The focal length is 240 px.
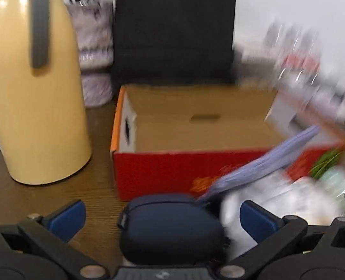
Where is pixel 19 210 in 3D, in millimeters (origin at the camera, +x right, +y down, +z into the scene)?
(-187, 86, 242)

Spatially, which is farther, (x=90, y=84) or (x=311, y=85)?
(x=311, y=85)

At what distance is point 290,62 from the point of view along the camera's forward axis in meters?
0.57

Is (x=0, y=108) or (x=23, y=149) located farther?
(x=23, y=149)

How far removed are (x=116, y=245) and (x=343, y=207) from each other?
0.840ft

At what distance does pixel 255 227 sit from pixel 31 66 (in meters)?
0.25

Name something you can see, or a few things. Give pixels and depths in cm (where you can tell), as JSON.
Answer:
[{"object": "black paper bag", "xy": [174, 23], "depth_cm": 45.1}, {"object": "yellow thermos jug", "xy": [34, 93], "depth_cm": 23.1}, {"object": "dark pouch", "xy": [171, 229]}]

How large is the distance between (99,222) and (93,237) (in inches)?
0.89

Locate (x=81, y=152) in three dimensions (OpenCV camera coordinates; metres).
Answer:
(-0.125, 0.016, 0.312)

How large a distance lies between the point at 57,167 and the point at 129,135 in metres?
0.12

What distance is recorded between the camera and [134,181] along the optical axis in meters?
0.26

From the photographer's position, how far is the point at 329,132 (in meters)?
0.31

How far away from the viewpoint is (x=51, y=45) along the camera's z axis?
0.728ft

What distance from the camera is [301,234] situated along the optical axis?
0.08 meters

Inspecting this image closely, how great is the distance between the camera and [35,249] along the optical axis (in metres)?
0.07

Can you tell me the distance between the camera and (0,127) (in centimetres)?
24.4

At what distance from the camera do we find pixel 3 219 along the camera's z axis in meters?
0.22
